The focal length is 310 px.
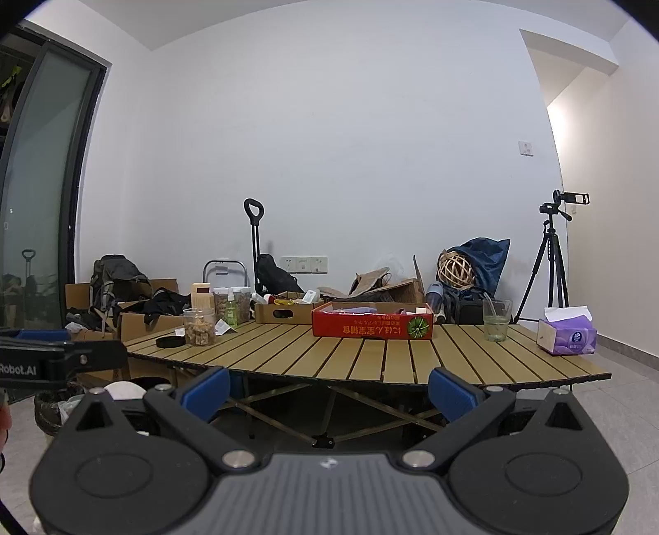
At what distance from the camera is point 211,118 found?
1662 millimetres

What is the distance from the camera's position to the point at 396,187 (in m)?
1.513

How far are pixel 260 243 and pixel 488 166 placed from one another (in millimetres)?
1348

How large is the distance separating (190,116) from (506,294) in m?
2.284

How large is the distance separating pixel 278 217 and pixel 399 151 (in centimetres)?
75.5

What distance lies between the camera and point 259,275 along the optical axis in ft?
4.746

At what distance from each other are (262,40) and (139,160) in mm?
1244

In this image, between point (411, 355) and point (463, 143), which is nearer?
point (411, 355)

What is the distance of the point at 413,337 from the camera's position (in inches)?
30.69

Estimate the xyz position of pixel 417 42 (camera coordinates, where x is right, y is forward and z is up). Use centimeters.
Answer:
(53.9, 137.3, 159.9)

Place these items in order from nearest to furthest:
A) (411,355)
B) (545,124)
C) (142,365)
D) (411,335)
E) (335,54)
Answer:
(411,355), (411,335), (142,365), (545,124), (335,54)

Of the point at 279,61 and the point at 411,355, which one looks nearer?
the point at 411,355

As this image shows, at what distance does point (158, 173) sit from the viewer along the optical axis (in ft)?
5.781

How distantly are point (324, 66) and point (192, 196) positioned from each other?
1.176 metres

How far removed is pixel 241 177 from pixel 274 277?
70.8 centimetres

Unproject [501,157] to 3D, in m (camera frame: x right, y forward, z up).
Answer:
(0.943, 1.378, 0.773)

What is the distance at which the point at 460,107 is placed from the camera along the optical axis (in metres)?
1.389

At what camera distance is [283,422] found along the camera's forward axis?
670 millimetres

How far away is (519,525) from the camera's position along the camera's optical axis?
3.2cm

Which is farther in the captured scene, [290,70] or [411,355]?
[290,70]

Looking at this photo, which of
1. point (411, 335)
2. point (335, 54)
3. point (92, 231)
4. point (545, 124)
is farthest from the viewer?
point (92, 231)

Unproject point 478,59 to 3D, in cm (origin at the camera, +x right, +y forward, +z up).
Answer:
(91.8, 131.3, 148.2)

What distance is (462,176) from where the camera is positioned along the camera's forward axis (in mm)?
1437
